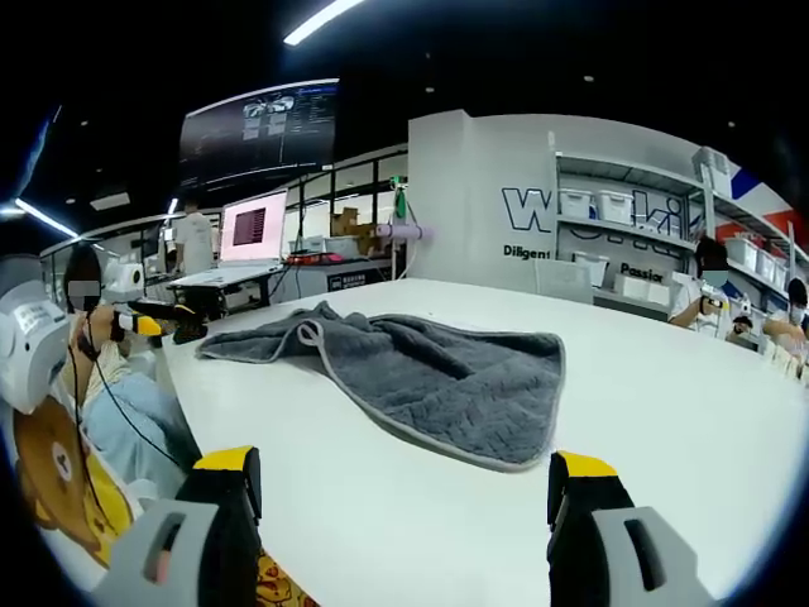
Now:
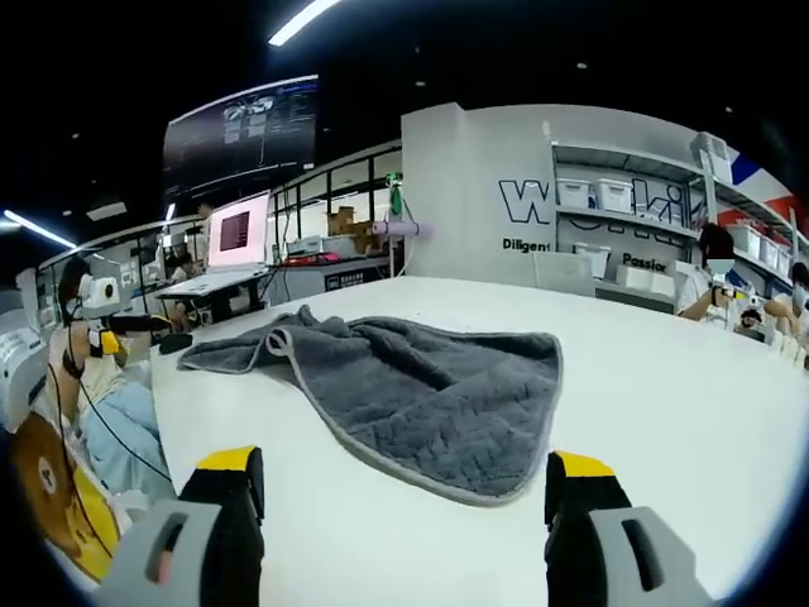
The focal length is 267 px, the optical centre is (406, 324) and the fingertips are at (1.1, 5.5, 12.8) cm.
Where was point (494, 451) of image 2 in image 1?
[513, 428]
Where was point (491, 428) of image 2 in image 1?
[508, 411]
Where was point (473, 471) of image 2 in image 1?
[498, 443]
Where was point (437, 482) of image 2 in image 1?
[468, 452]
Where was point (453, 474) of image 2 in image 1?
[481, 446]
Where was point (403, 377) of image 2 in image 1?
[426, 368]
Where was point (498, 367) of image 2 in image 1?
[509, 361]
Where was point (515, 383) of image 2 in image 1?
[526, 375]
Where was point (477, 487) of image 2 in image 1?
[502, 456]
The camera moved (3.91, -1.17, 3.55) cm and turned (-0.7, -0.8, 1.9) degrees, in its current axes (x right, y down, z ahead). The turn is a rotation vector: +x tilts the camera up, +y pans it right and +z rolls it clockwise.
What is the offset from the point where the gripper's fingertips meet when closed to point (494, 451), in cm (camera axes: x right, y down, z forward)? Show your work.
Match in image 1: (513, 428)
Lens distortion: large, but it has little effect on this depth
With the camera's turn undone = (513, 428) rotated by (0.7, 0.8, -1.9) degrees = (520, 421)
Disparity in y = 421 - 451 = -30 px
Pixels from centre = 421 - 324 = 97 px
Depth = (focal length * move down - pixels from centre * move ahead) / disparity = (267 * (-1.17) - 97 * 3.55) / (-30) = (-312.39 - 344.35) / (-30) = -656.74 / (-30) = 21.9 cm
Right of the camera ~ 8.2 cm
Down from the camera ~ 11.8 cm
From the fingertips = (right, down, depth) - fingertips = (8.2, 11.8, 21.9) - (1.1, 5.5, 12.8) = (7.1, 6.3, 9.1) cm
If I closed now, would that point be between the fingertips? no
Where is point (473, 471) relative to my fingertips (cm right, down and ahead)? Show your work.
Match in image 1: (498, 443)
Lens distortion: too large to triangulate
Depth by eye ~ 19.1 cm
Right of the camera ~ 5.5 cm
Down from the camera ~ 12.0 cm
From the fingertips = (right, down, depth) - fingertips = (5.5, 12.0, 19.1) - (1.1, 5.5, 12.8) = (4.4, 6.5, 6.3) cm
If I closed now, would that point be between the fingertips? no
